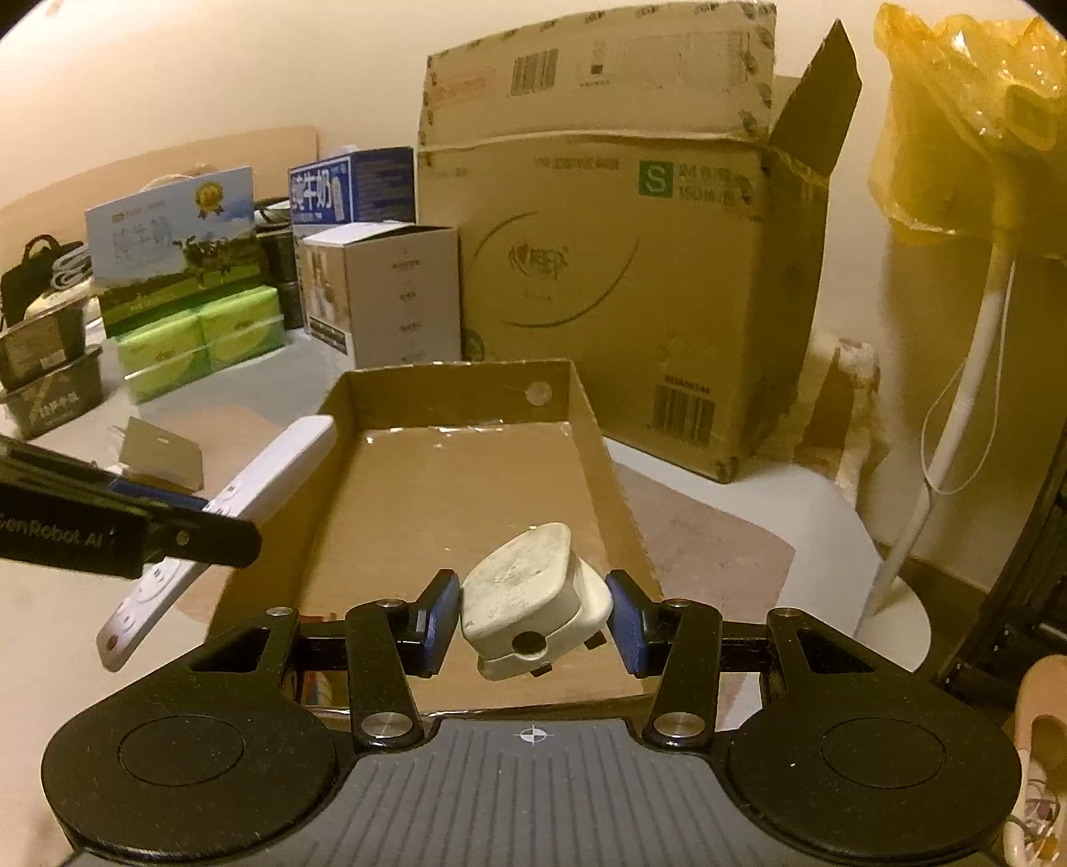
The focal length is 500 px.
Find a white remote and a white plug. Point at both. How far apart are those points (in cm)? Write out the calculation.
White remote: pixel (291, 459), depth: about 18.8 cm
White plug: pixel (535, 600), depth: about 11.8 cm
Gap across the image: about 10.5 cm
Depth gap = 18.8 - 11.8 = 7.0 cm
Total distance = sqrt(gap across the image^2 + depth gap^2) = sqrt(10.5^2 + 7.0^2) = 12.6 cm
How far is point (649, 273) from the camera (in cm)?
36.1
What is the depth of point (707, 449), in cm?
39.6
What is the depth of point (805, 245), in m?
0.383
